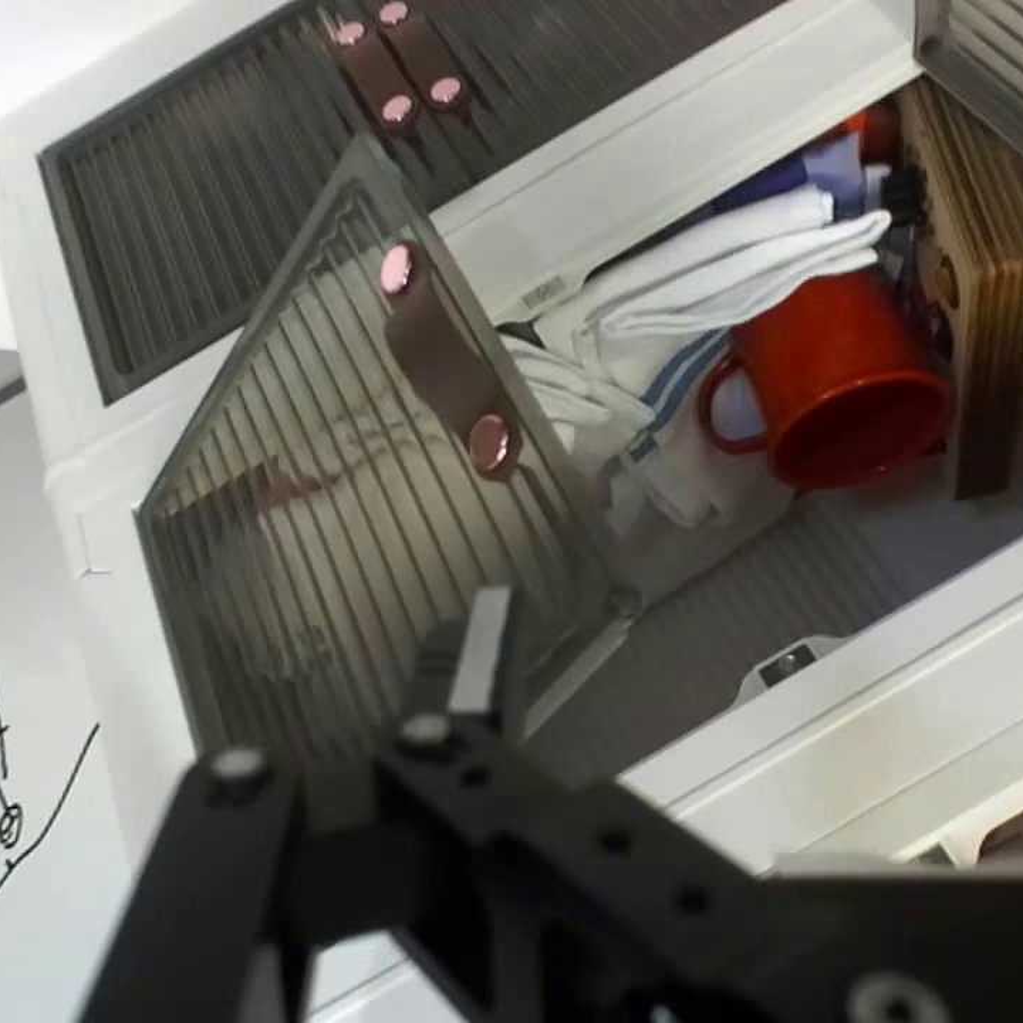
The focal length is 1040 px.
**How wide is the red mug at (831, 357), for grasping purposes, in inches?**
My estimate is 4.4in.

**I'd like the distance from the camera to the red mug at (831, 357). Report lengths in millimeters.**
Approximately 482mm.

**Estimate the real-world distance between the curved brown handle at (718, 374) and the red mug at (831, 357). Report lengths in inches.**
It comes to 2.4in.

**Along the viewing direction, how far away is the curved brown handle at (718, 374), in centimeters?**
Estimated at 51.8cm.

